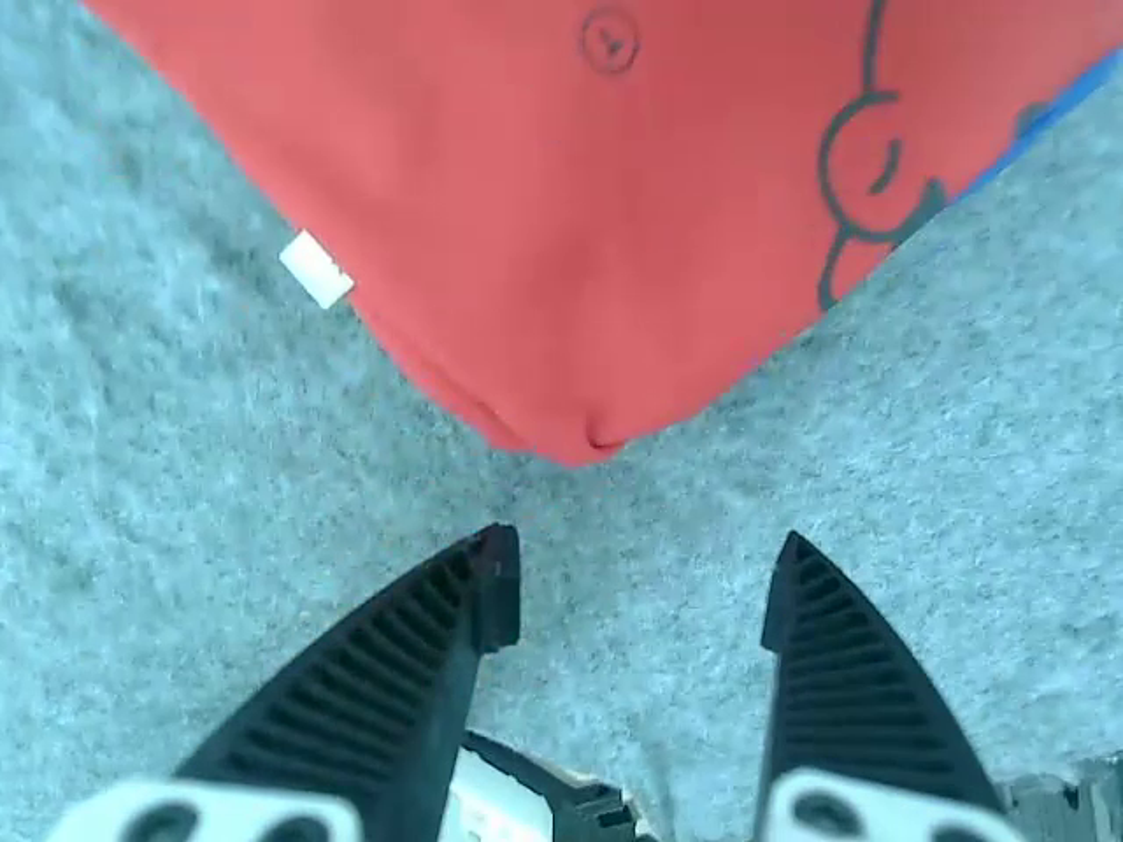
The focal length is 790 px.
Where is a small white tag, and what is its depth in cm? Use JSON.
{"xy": [306, 258], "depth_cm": 16.2}
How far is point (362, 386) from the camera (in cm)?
21.3
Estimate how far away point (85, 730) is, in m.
0.26
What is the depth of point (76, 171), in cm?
19.2
